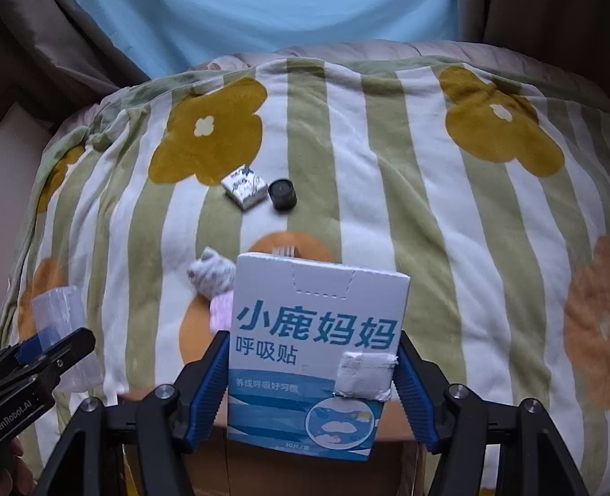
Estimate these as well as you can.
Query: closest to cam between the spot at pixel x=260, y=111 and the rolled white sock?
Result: the rolled white sock
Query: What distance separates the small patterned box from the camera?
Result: around 15.3 inches
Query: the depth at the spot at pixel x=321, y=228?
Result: around 14.4 inches
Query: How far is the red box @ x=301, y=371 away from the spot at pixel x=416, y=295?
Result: not in this picture
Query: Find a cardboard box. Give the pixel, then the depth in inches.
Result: x=309, y=490, 9.4 inches
